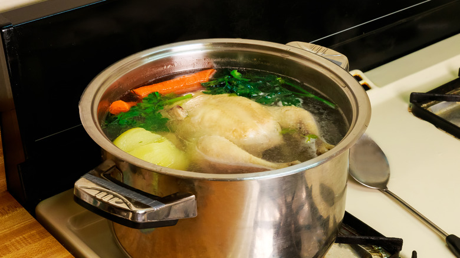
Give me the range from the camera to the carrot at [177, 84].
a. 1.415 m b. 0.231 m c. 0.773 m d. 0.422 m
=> c
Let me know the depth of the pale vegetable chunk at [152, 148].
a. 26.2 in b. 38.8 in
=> a
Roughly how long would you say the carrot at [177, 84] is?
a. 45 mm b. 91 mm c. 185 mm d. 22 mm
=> b
